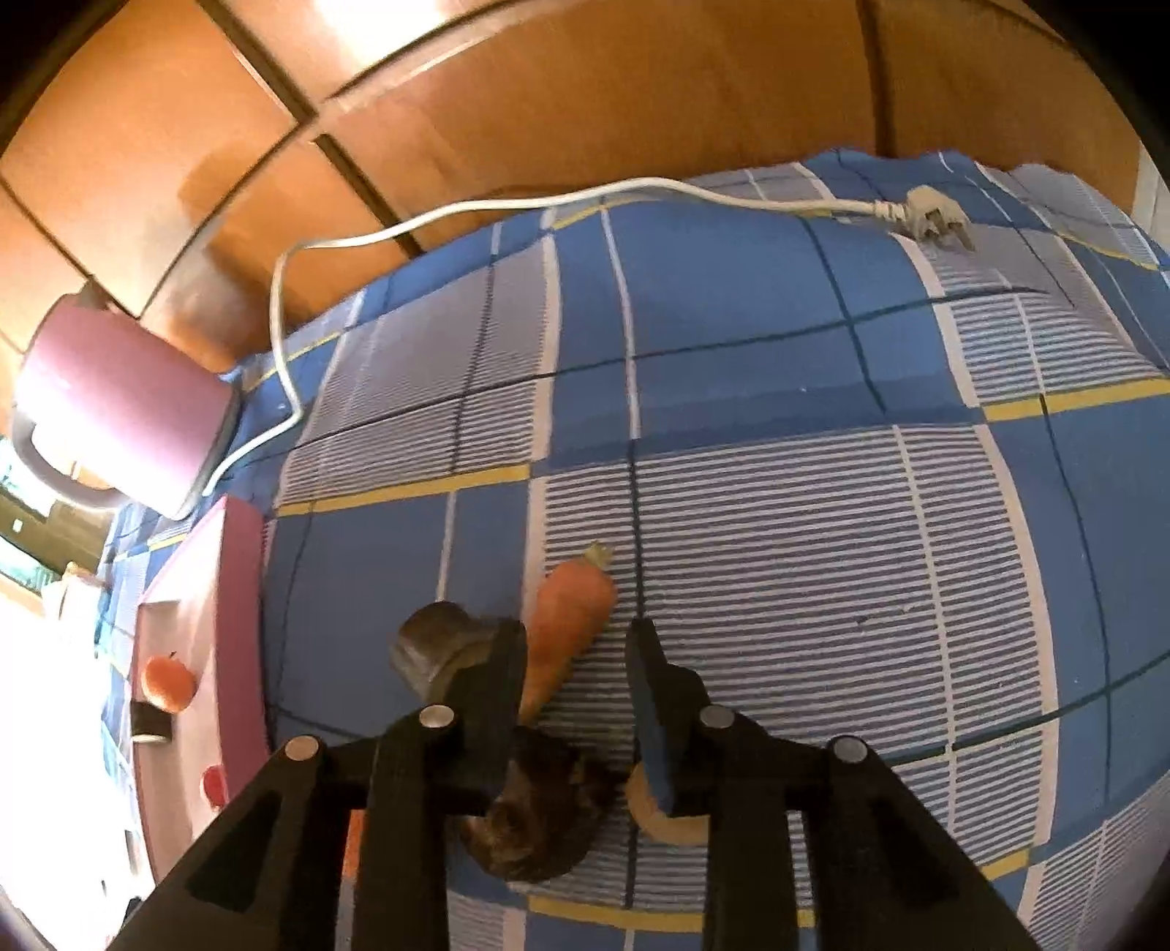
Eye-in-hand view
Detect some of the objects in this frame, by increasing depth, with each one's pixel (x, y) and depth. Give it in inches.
beige round object: [642, 805]; 3.6 in
dark brown mushroom: [555, 798]; 3.8 in
orange carrot: [575, 600]; 5.1 in

